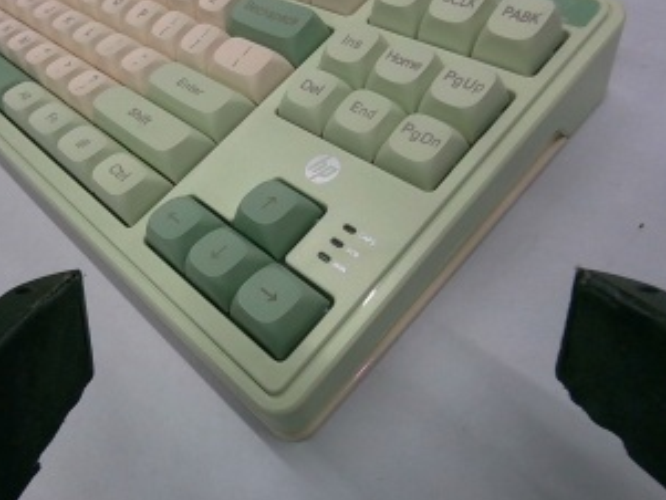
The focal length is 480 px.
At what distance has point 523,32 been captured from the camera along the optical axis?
132mm

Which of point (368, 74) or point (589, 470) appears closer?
point (589, 470)

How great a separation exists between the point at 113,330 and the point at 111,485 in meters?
0.045

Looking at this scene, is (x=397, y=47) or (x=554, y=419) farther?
(x=397, y=47)

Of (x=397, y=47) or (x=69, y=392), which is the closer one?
(x=69, y=392)

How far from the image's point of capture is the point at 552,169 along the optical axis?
0.154m

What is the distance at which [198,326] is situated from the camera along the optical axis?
0.376 ft

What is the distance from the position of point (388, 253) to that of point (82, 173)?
9.9 centimetres

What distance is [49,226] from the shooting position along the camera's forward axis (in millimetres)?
168

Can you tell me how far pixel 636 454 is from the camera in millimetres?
78

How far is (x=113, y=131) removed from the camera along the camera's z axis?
0.496 feet

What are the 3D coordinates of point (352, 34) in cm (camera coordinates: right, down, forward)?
(0.6, -6.5, 14.6)

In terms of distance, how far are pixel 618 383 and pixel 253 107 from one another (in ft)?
0.391

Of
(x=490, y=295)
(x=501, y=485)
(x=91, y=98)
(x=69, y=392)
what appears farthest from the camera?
(x=91, y=98)

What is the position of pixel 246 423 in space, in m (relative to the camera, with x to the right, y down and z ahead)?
(-0.023, 0.045, 0.123)

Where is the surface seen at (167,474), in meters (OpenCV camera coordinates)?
(-0.042, 0.057, 0.117)

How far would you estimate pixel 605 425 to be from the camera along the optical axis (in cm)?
8.3

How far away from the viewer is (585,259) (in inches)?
5.40

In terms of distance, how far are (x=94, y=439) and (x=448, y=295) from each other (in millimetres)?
105

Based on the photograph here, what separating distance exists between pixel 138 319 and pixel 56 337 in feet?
0.227

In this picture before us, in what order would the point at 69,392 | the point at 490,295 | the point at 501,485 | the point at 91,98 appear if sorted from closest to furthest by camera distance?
1. the point at 69,392
2. the point at 501,485
3. the point at 490,295
4. the point at 91,98

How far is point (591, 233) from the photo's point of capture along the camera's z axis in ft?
0.463

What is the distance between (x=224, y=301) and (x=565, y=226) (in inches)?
3.84
